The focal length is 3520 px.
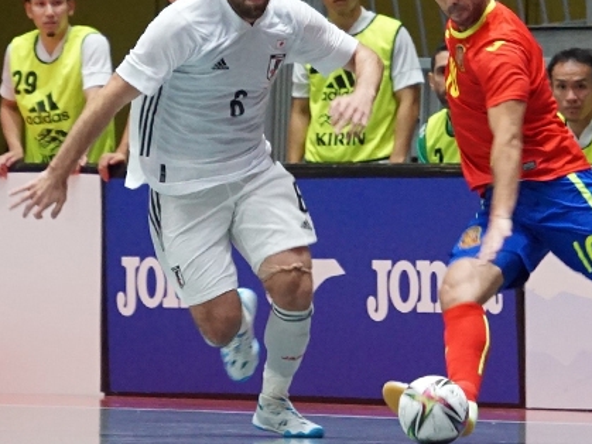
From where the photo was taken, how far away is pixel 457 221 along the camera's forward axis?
56.0 ft

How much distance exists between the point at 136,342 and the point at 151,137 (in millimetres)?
3966

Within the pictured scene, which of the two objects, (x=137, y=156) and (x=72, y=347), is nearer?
(x=137, y=156)

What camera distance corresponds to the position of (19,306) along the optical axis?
18.4 metres

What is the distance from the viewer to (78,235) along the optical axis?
1823 centimetres

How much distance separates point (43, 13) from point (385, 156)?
1.92 meters

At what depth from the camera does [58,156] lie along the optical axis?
42.4 ft

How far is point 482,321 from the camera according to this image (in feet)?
42.5

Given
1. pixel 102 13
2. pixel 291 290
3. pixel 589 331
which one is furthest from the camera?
pixel 102 13

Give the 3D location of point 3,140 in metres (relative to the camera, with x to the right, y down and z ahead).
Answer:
(-2.56, -0.71, 30.74)

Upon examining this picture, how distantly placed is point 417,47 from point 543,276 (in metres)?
12.4

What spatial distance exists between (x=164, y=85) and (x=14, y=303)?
178 inches

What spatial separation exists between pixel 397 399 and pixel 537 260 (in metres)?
0.92

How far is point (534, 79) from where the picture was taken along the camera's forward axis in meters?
13.3

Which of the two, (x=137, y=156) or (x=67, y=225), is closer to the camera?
(x=137, y=156)

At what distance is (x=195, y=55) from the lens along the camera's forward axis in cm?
1377

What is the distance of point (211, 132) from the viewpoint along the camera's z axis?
14.2 meters

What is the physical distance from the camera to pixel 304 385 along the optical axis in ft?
57.6

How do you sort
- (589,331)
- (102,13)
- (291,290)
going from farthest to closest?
(102,13)
(589,331)
(291,290)

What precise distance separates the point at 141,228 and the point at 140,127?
370cm

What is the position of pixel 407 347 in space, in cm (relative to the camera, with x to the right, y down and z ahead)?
(55, 61, 1720)

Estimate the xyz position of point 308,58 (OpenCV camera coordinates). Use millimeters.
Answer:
(52, -673, 14496)

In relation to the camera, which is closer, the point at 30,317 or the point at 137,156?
the point at 137,156
